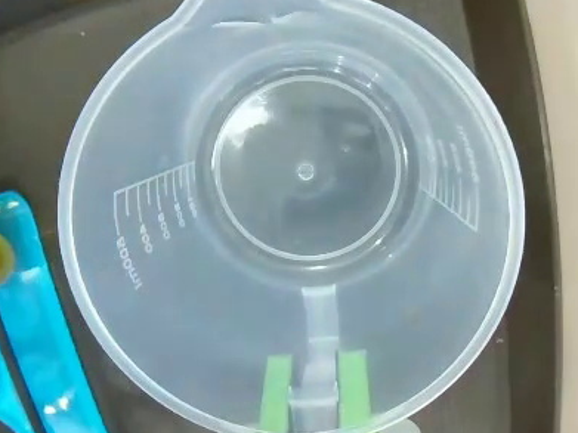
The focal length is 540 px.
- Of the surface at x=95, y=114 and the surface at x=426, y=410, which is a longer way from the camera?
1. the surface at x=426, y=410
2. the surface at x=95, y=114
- 1.
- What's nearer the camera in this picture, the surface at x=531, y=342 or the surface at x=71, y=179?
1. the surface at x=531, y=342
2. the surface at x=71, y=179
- 2.
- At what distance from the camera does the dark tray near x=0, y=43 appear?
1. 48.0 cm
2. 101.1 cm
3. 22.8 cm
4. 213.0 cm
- 3.
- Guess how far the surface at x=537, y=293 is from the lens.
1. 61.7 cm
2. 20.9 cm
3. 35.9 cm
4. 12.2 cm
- 2.
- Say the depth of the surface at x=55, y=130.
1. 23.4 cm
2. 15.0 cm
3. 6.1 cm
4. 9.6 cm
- 1.
